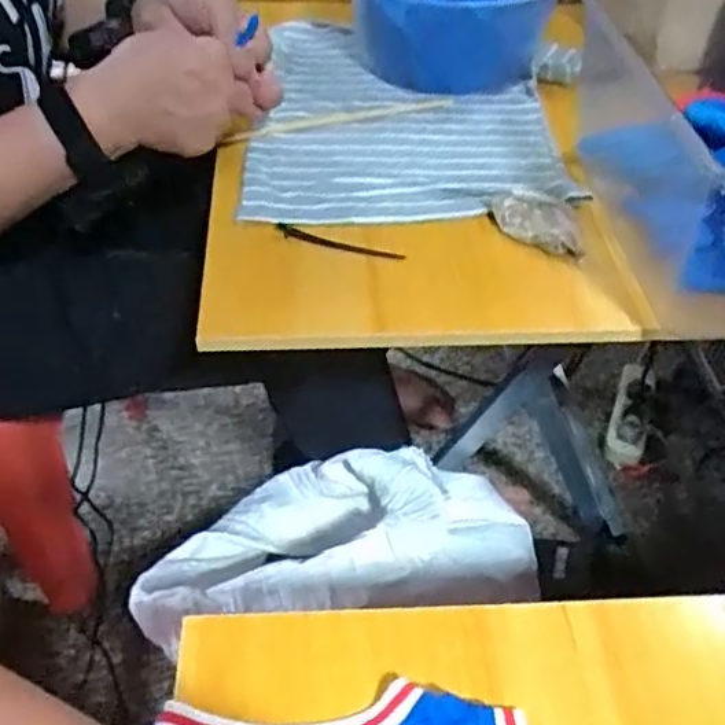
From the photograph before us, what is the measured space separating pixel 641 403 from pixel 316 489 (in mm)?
663

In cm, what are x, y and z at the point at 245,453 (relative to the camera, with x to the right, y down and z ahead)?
(-17.3, 13.4, 113.7)

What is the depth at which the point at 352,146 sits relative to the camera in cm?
71.8

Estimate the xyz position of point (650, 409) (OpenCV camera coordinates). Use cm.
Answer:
(45.9, 7.6, 123.3)

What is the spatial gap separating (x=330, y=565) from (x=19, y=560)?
53.9 cm

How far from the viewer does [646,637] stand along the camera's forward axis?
1.403ft

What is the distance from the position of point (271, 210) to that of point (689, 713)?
45.7cm

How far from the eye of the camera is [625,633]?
42.8cm

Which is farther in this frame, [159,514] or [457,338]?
[159,514]

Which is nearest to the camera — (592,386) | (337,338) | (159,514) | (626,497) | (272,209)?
(337,338)

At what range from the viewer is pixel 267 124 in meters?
0.747

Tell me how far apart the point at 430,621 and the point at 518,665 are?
51mm

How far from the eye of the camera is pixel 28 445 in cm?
84.3

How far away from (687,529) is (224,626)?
3.058 ft

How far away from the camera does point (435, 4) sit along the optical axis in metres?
0.771

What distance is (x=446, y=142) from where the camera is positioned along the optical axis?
737mm

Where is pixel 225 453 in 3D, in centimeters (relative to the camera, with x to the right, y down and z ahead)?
(-20.2, 13.5, 114.4)

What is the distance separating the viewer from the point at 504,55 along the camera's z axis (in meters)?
0.854

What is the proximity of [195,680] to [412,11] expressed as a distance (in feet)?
2.154

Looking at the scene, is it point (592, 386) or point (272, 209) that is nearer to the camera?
point (272, 209)

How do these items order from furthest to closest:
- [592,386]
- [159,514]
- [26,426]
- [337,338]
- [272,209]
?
[592,386] → [159,514] → [26,426] → [272,209] → [337,338]

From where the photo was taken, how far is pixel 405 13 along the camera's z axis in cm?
78.1

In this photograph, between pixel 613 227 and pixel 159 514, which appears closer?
pixel 613 227
